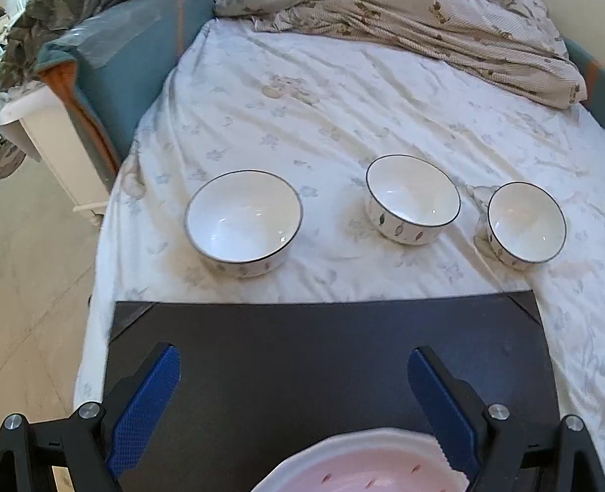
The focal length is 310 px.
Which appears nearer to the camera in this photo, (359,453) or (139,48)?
(359,453)

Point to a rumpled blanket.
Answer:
(413, 10)

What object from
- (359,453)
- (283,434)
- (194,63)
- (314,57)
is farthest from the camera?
(314,57)

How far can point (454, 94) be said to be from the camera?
537mm

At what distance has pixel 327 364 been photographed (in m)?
0.255

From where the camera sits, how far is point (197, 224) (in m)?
0.286

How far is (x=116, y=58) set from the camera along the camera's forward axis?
12.30 inches

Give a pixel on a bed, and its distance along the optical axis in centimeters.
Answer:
[339,109], 46.7 centimeters

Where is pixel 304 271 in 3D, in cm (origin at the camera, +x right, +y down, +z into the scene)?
(0.3, 2.5, 31.0)

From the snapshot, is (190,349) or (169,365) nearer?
(169,365)

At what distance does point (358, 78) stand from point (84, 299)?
3.172 ft

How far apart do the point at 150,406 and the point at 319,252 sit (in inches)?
10.14

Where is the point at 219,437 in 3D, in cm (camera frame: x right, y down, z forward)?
(-6.9, 16.0, 21.3)

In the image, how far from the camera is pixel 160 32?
1.474ft

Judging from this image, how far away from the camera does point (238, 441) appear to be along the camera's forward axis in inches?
8.37

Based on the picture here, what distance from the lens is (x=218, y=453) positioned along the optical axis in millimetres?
205

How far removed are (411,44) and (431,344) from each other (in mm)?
800

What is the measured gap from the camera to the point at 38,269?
0.817 m

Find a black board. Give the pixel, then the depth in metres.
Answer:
[314,342], 0.266 metres

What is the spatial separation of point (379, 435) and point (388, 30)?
92.5 centimetres
